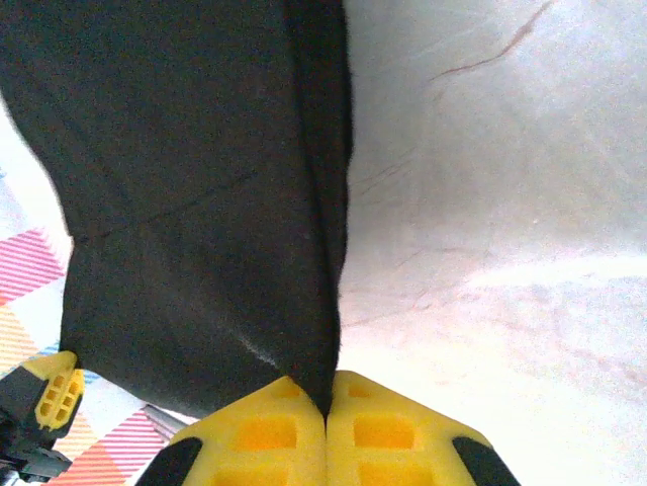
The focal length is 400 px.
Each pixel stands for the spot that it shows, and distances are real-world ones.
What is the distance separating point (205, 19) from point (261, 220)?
7.5cm

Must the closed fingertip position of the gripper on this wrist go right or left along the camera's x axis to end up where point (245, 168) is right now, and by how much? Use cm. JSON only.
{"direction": "left", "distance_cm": 3.1}

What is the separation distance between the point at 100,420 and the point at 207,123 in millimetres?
667

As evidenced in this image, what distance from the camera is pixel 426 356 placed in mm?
152

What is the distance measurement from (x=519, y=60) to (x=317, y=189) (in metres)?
0.072

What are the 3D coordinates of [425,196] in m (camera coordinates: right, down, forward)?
(0.032, -0.014, 0.120)

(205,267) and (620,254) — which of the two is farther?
(205,267)

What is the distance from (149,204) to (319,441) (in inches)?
8.10

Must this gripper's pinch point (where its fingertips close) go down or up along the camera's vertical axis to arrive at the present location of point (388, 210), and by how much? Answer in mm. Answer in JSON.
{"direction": "up", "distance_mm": 46}

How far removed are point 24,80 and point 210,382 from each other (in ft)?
0.827

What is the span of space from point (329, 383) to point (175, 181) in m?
0.153

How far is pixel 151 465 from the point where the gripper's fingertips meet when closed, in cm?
4.4

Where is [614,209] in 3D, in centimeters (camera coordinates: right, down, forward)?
(6.7, -0.8, 8.9)

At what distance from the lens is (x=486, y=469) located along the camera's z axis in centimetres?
5.4

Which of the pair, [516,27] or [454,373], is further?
[454,373]

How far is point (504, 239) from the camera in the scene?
0.359ft

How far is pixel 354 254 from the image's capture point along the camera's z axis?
0.499 feet

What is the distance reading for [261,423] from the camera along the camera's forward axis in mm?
71

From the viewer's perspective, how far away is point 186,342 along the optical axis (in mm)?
267

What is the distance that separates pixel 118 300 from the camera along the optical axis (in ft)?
1.069

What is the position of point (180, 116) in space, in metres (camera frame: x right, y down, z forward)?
(-0.061, -0.056, 0.174)

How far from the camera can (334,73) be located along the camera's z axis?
0.119 m

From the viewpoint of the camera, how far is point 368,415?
0.070m

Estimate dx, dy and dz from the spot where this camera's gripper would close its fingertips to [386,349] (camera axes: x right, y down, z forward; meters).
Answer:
(0.027, 0.009, 0.073)

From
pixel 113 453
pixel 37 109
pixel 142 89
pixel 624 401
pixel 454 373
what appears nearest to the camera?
pixel 624 401

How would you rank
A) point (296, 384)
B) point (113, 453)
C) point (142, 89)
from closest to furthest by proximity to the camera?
point (296, 384) → point (142, 89) → point (113, 453)

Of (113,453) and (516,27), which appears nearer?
(516,27)
